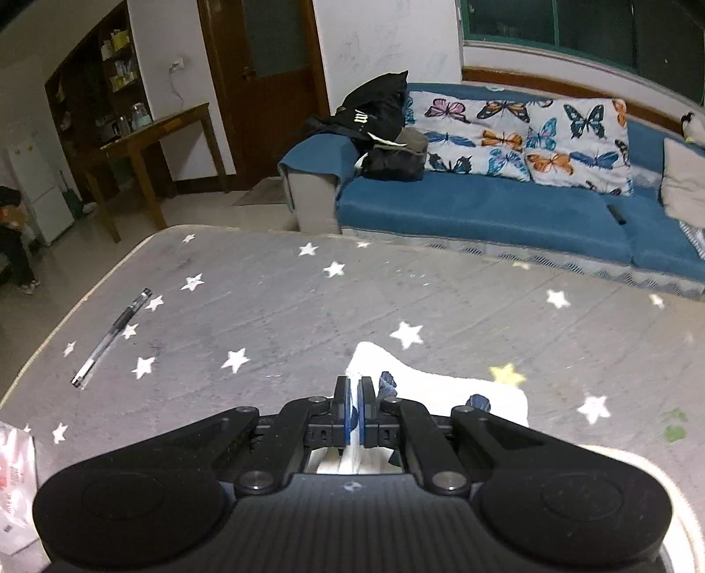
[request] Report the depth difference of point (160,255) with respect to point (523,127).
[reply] -79 cm
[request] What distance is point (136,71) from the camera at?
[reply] 180 cm
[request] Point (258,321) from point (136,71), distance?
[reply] 309 cm
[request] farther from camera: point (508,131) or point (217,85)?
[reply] point (217,85)
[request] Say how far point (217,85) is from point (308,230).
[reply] 155 cm
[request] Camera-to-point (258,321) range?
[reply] 28 cm
